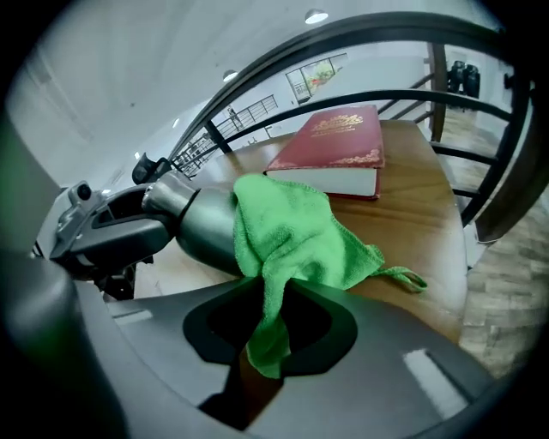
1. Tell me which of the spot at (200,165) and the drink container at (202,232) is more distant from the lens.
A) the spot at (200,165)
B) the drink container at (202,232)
A) the spot at (200,165)
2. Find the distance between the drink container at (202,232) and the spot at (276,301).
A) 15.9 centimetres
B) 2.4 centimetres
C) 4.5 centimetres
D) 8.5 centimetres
D) 8.5 centimetres
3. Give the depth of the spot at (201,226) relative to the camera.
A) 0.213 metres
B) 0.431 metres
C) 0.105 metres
C) 0.105 metres
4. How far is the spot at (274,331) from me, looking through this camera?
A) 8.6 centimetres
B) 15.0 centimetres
A) 8.6 centimetres
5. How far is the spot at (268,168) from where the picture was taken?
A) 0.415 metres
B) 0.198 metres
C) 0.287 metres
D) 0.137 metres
B) 0.198 metres
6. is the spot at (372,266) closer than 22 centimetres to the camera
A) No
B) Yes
B) Yes
